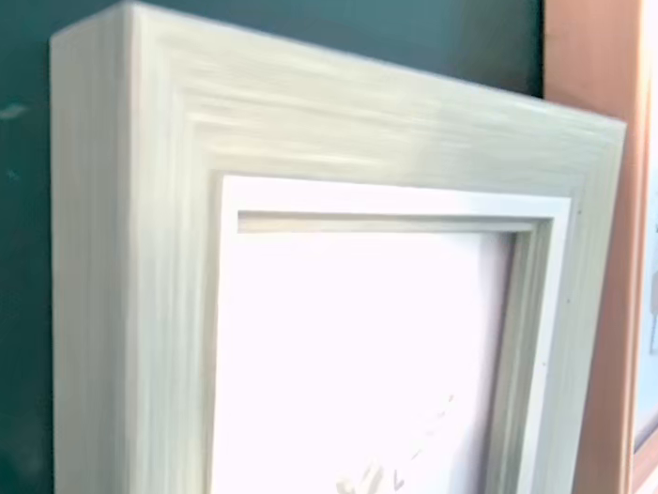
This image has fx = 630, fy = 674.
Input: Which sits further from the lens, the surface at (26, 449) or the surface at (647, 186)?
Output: surface at (647, 186)
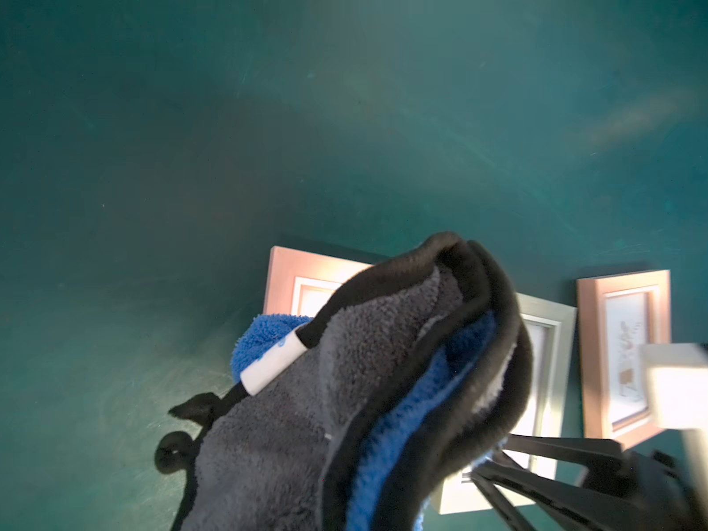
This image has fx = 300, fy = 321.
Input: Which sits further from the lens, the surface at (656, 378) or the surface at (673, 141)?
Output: surface at (673, 141)
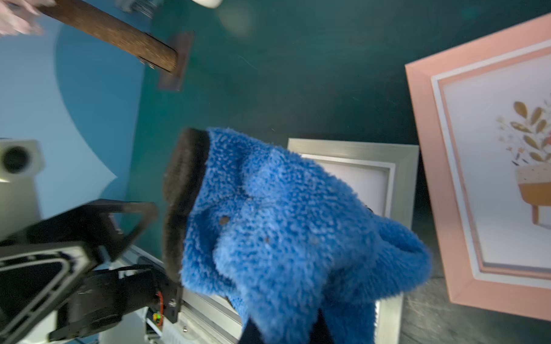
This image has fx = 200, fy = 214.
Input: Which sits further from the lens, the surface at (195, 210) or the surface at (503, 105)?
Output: surface at (503, 105)
